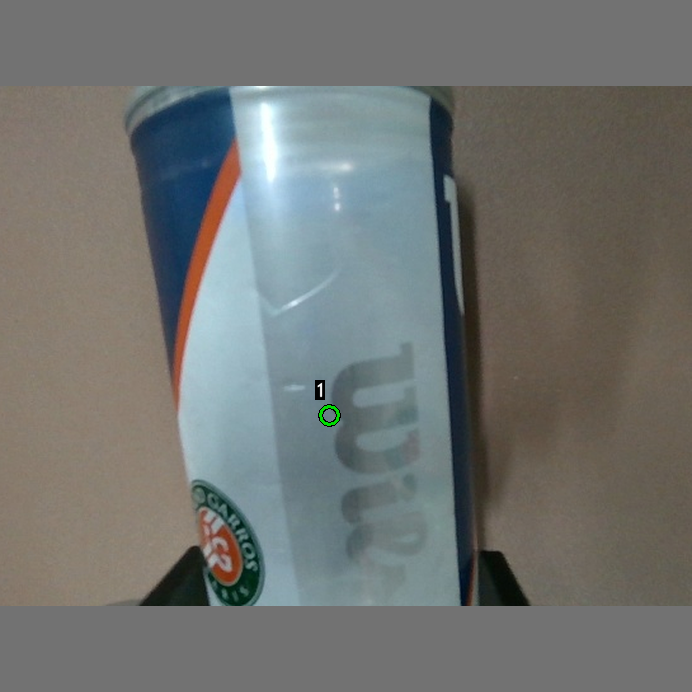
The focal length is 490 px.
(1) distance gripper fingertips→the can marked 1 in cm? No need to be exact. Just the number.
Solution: 9
